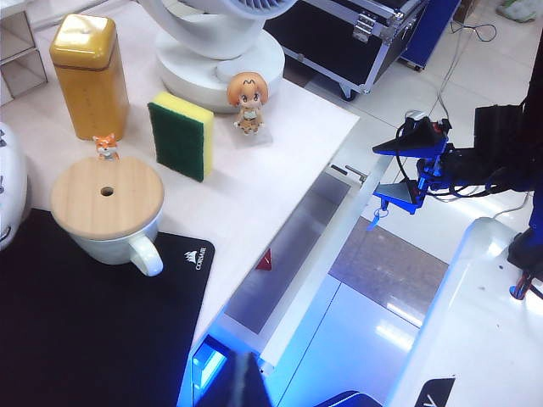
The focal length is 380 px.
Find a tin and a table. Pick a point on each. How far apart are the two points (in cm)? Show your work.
Tin: at (88, 76), depth: about 45.4 cm
Table: at (280, 161), depth: about 56.7 cm
Gap across the image: about 24.1 cm
Depth gap = 56.7 - 45.4 = 11.3 cm
Total distance = sqrt(gap across the image^2 + depth gap^2) = sqrt(24.1^2 + 11.3^2) = 26.6 cm
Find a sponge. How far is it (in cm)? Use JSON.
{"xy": [181, 135], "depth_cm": 46.8}
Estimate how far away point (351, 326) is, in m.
1.196
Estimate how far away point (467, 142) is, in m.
1.818
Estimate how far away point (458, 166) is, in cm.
54.9
